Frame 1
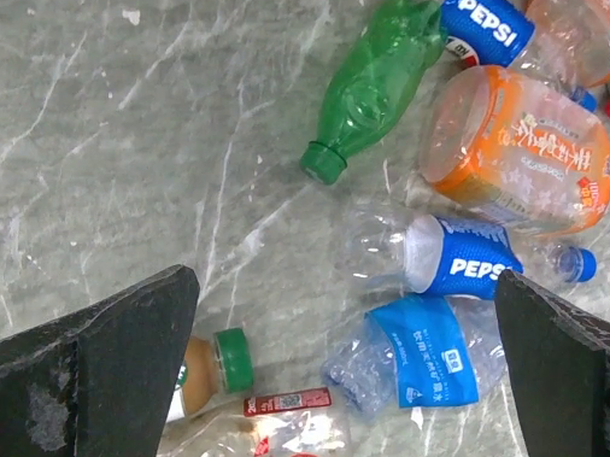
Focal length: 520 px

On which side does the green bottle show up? Right.
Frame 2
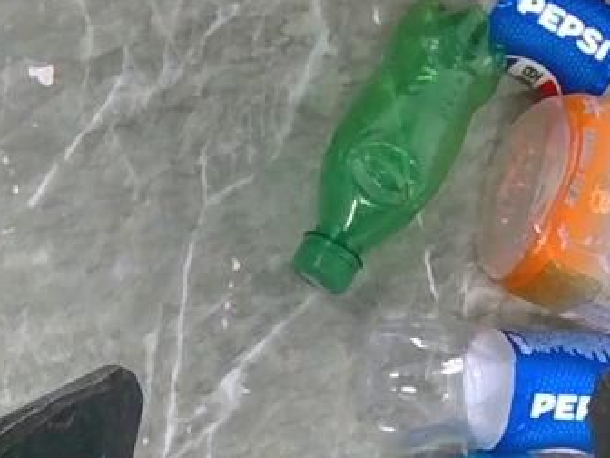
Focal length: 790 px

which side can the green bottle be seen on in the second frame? Right.
